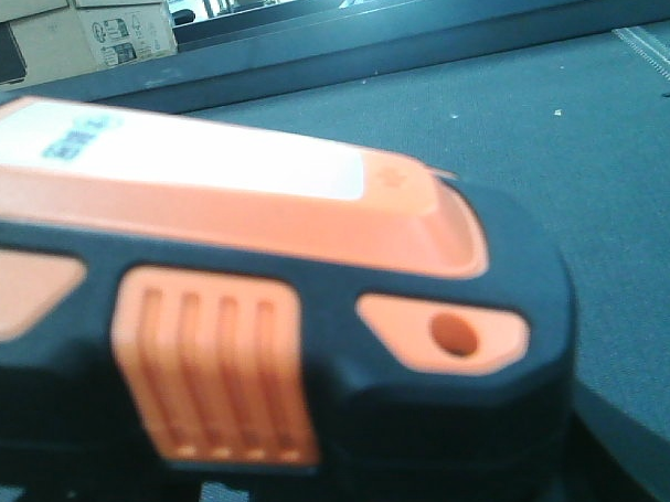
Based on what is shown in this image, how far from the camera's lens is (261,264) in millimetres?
64

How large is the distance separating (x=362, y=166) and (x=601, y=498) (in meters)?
0.056

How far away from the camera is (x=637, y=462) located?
6.9 cm

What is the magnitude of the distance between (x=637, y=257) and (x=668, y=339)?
0.212 ft

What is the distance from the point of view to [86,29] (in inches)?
33.38

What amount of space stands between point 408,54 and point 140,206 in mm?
677

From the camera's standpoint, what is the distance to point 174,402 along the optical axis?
0.063m

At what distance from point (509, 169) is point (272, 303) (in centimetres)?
39.9

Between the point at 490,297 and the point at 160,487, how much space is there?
5.1 centimetres

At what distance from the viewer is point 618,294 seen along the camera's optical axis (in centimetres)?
29.3

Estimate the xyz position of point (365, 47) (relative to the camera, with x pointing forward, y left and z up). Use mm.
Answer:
(689, -39, 258)

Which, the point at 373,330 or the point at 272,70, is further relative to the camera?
the point at 272,70

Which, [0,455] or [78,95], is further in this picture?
[78,95]

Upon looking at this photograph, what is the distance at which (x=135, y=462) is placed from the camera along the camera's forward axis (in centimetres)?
6.9

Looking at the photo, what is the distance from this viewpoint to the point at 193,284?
6.1cm

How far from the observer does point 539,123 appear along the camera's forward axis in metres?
0.485

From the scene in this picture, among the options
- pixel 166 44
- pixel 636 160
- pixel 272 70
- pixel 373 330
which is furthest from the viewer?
pixel 166 44

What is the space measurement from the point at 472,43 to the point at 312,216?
2.212 ft

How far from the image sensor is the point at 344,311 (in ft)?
0.204

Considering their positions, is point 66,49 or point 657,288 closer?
point 657,288

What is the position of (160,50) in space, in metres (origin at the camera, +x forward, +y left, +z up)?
(1.031, 0.330, 0.381)

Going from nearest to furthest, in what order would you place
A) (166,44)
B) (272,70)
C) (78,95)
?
(272,70), (78,95), (166,44)

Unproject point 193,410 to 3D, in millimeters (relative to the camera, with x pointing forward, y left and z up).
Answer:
(64, 16, -18)
